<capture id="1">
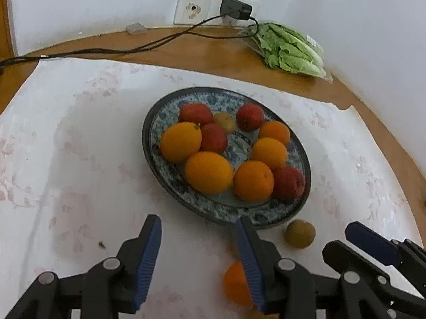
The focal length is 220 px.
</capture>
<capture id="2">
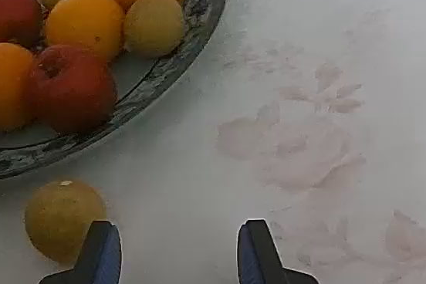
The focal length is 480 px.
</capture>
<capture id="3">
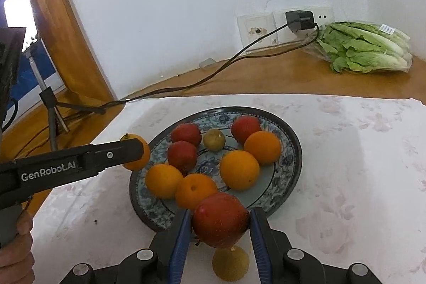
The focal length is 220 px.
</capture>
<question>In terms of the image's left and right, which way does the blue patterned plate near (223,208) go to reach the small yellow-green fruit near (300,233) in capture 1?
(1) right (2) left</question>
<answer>(1)</answer>
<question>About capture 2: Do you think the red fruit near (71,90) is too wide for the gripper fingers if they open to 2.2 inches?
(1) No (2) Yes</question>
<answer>(1)</answer>
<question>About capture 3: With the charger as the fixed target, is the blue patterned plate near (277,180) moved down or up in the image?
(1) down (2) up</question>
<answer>(2)</answer>
